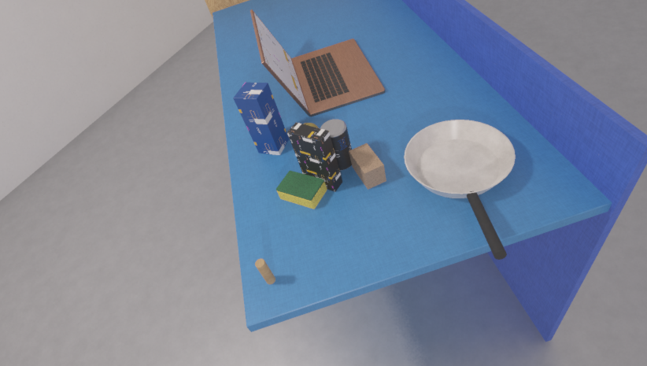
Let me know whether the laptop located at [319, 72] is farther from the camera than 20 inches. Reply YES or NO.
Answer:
YES.
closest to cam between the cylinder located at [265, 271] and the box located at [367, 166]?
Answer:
The cylinder.
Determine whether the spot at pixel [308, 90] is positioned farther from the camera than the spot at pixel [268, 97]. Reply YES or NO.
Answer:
YES.
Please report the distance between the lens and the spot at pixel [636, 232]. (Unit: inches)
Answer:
58.7 inches.
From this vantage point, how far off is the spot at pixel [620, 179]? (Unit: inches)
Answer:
29.5 inches.
